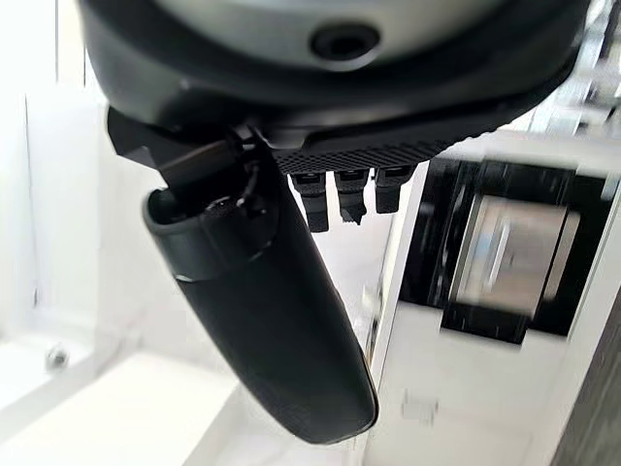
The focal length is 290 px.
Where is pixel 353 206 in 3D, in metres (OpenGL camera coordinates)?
(0.027, 0.023, -0.184)

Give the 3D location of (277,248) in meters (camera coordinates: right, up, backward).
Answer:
(-0.008, -0.001, -0.069)

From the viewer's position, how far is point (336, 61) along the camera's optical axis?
4.9 cm

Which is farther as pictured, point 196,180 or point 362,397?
point 362,397

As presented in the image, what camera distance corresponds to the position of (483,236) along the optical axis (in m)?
1.030

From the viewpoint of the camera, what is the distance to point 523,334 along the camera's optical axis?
1048 millimetres

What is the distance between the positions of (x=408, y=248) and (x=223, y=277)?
1093 mm

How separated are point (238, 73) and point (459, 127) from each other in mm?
45

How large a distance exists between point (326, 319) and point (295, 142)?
1.88 inches

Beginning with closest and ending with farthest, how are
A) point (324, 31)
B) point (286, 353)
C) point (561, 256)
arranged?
point (324, 31) → point (286, 353) → point (561, 256)

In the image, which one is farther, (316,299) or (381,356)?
(381,356)

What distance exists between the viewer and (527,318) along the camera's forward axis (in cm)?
103.5

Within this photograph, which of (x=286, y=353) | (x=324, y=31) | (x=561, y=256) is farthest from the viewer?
(x=561, y=256)

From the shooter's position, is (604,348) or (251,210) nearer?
(251,210)

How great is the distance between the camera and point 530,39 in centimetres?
4.7

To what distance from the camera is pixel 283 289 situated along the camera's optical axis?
0.073 metres

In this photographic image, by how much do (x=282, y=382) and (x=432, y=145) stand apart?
0.237ft

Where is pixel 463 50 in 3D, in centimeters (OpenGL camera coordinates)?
(2.5, 3.2, -4.9)

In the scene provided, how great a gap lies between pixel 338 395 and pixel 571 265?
1243 mm

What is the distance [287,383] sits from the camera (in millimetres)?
82

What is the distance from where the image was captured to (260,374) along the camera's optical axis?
0.264 feet

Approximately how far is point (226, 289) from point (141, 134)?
0.037 meters

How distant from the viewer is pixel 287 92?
0.052 meters
